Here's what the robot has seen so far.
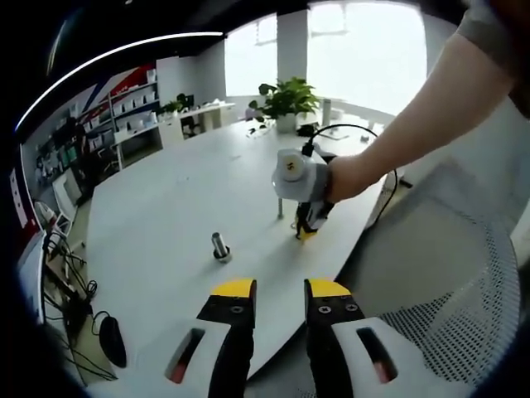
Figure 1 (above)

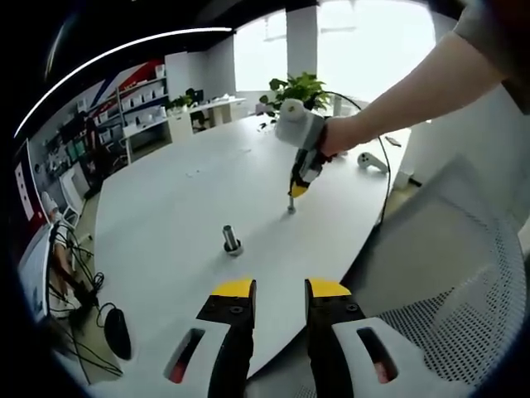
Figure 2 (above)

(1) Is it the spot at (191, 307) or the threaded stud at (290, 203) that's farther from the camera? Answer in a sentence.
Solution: Comparing the threaded stud at (290, 203) and the spot at (191, 307), the more distant object is the threaded stud at (290, 203).
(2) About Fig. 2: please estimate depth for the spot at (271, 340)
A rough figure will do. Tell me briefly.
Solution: The spot at (271, 340) is at a depth of 20 cm.
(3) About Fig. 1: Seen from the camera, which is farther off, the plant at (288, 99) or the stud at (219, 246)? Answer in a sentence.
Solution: Comparing the plant at (288, 99) with the stud at (219, 246), the object at greater depth is the plant.
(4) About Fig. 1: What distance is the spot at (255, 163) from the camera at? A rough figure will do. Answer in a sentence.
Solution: The range from the camera to the spot at (255, 163) is 67 cm.
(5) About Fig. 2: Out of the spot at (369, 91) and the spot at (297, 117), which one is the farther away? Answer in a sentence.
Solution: Of the pair the spot at (369, 91) and the spot at (297, 117), the one farther out is the spot at (369, 91).
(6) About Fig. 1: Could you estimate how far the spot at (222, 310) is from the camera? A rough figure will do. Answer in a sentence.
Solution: The image puts the spot at (222, 310) at a depth of 7 cm.
